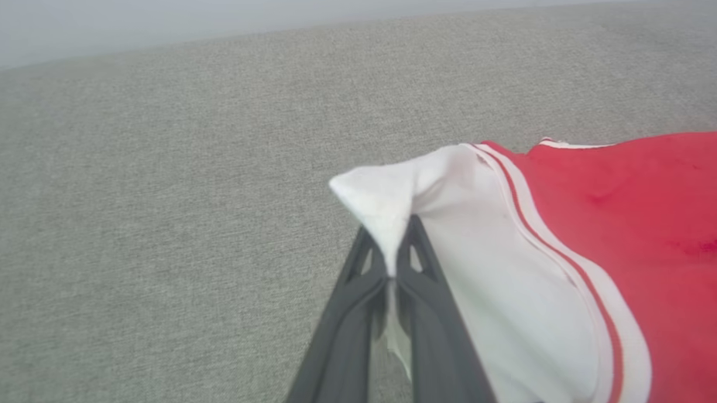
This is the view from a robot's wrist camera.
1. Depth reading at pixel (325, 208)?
22.5 centimeters.
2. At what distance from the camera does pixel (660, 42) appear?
31.5 centimeters.
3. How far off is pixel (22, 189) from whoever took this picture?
25.3 centimeters.
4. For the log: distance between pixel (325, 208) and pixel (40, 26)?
48.7 centimeters.
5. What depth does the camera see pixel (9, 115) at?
30.3 centimeters.
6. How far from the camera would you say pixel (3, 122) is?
29.8 centimeters.
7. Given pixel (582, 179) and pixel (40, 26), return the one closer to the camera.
Pixel (582, 179).
